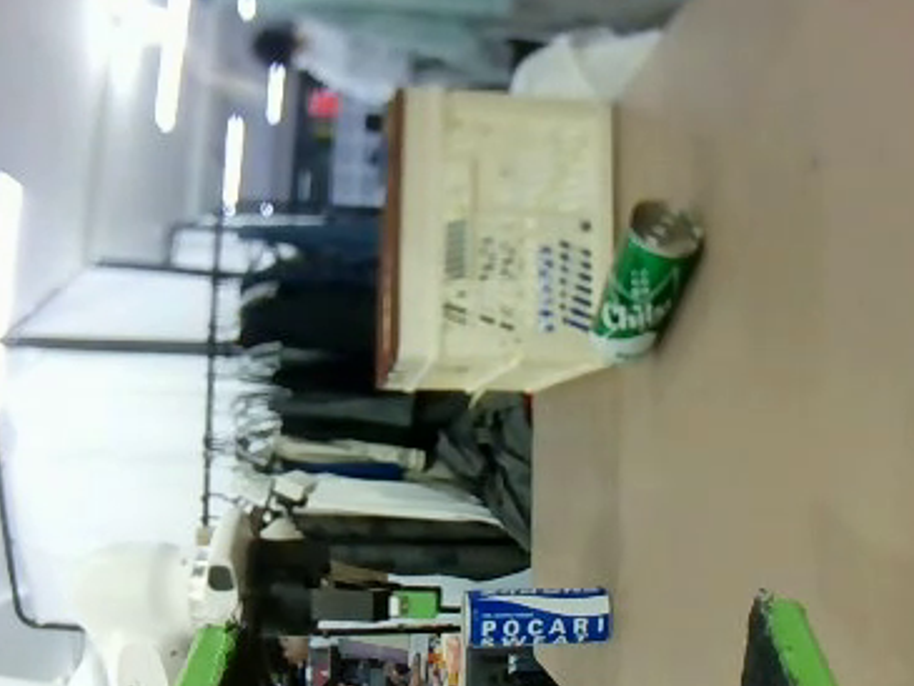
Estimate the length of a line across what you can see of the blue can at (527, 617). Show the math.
True size ≈ 13.2 cm
Edges: (464, 620), (609, 614)
Size in pixels = √((609 − 464)² + (620 − 614)²) = 145 px
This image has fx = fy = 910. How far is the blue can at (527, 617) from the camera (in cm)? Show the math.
Depth = focal length × true size ÷ size in pixels = 910 × 13.2 ÷ 145 = 82.8 cm
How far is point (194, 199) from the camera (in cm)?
483.8
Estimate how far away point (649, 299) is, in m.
0.650
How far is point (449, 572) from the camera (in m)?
2.055
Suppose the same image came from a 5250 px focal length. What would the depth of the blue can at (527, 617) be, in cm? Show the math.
Depth = focal length × true size ÷ size in pixels = 5250 × 13.2 ÷ 145 = 477.9 cm
